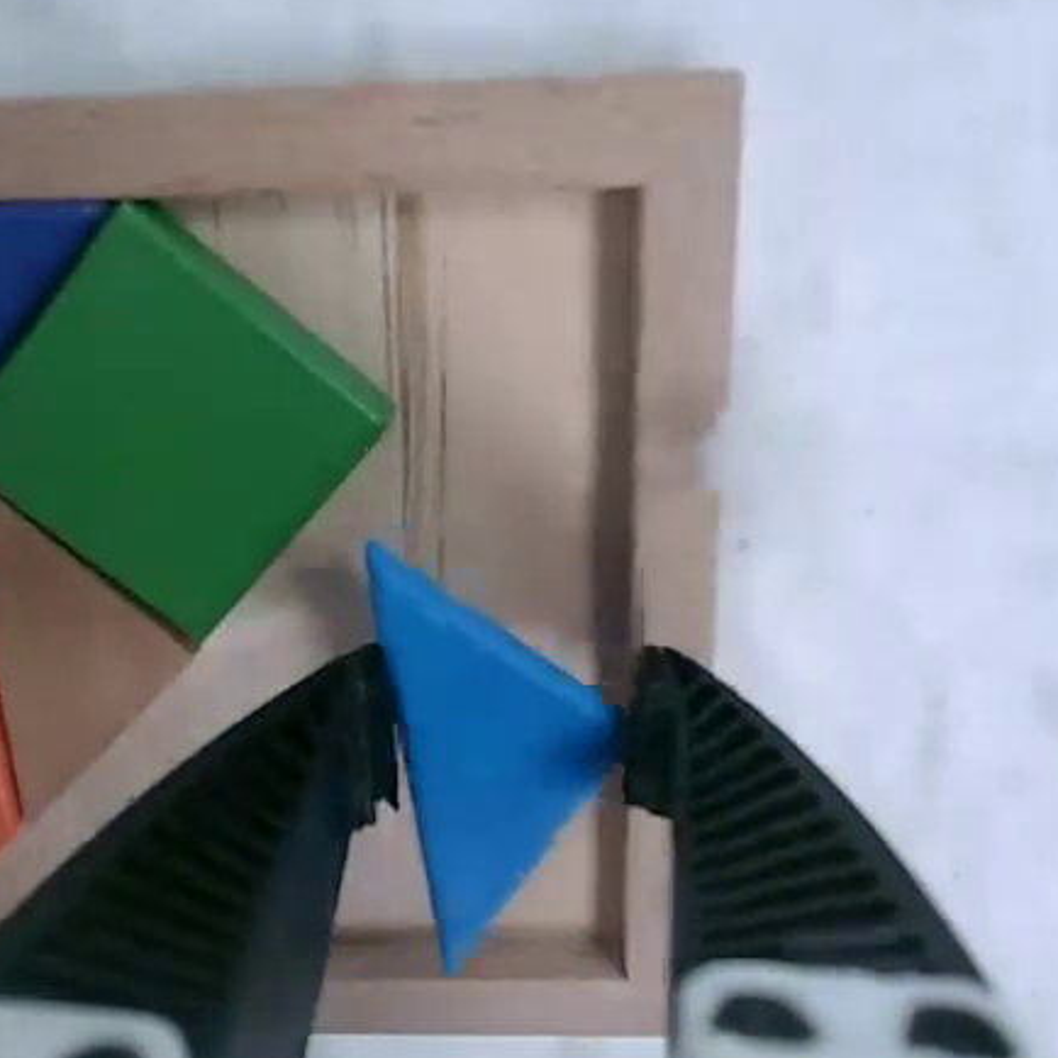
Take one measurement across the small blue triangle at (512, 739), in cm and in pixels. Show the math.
True size ≈ 2.3 cm
Endpoints: (407, 760), (617, 719)
Apparent size = √((617 - 407)² + (760 - 719)²) = 214 px
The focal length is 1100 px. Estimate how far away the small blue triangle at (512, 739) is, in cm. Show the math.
Distance = focal length · true size / apparent size = 1100 · 2.3 / 214 = 11.8 cm
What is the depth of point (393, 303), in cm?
12.3
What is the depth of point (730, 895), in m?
0.089
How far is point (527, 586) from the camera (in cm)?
13.5
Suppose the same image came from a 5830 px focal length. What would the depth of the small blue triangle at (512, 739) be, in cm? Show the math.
Distance = focal length · true size / apparent size = 5830 · 2.3 / 214 = 62.7 cm
